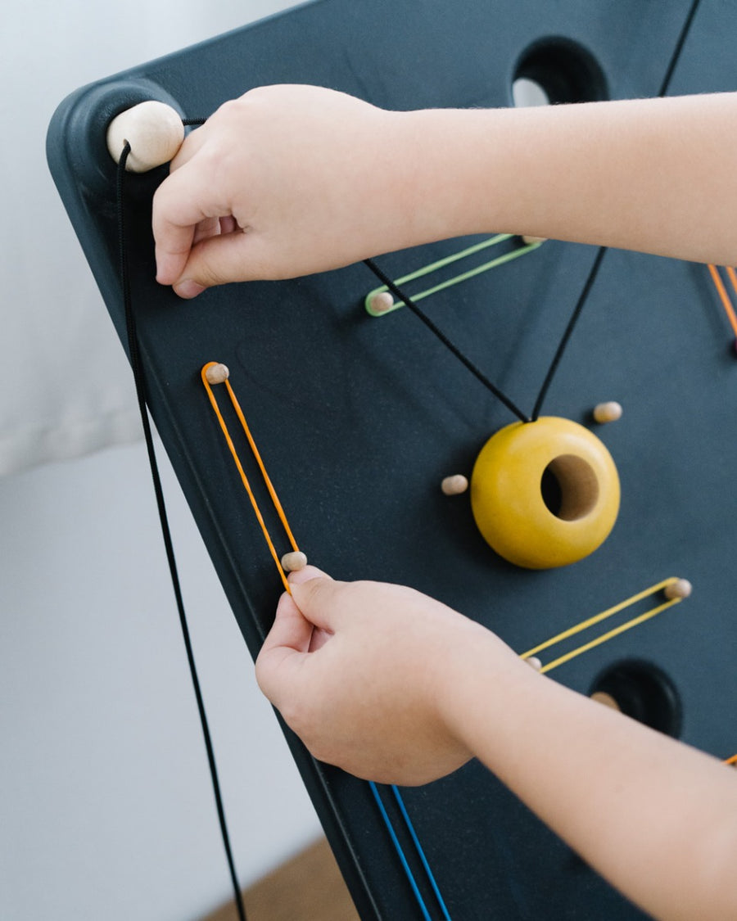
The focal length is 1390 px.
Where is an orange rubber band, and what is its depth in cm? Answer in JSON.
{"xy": [242, 471], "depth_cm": 48.3}
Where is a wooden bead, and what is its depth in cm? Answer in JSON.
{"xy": [146, 135], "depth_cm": 45.1}
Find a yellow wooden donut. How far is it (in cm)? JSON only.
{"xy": [537, 505], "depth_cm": 50.2}
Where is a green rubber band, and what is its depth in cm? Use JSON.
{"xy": [456, 277], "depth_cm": 53.1}
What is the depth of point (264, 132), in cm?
44.0
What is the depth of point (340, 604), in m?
0.45
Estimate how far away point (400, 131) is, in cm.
46.1
